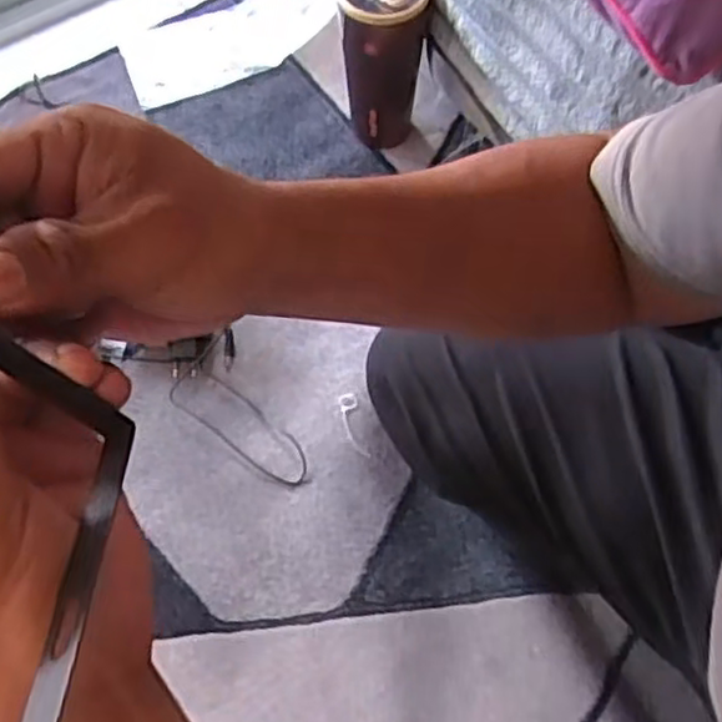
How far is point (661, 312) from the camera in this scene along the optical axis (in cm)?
42.7

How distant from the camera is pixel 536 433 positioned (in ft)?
2.08

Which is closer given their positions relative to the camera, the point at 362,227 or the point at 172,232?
the point at 172,232

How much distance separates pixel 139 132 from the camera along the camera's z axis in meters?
0.27

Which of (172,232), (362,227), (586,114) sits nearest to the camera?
(172,232)

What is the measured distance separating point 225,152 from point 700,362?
0.59m

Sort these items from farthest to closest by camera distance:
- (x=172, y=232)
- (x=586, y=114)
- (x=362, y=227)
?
(x=586, y=114), (x=362, y=227), (x=172, y=232)

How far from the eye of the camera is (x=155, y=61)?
98.1 centimetres

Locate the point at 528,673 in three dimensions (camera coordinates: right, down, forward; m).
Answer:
(0.132, 0.244, 0.737)

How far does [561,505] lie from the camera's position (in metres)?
0.65

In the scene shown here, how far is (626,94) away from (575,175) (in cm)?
26.7

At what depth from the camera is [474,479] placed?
0.68 meters

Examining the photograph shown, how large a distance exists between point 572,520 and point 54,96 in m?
0.74

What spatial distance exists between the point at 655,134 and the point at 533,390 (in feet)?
0.88

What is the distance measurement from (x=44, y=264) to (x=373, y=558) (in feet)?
1.88

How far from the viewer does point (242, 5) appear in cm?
101.9

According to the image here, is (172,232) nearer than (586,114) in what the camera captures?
Yes

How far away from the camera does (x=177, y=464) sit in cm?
80.6

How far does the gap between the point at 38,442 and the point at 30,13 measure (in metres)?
0.94

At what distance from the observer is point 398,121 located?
0.94 meters

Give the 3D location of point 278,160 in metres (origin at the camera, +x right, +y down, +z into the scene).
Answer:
(-0.096, -0.234, 0.957)

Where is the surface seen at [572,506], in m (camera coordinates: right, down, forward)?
(0.150, 0.099, 0.640)
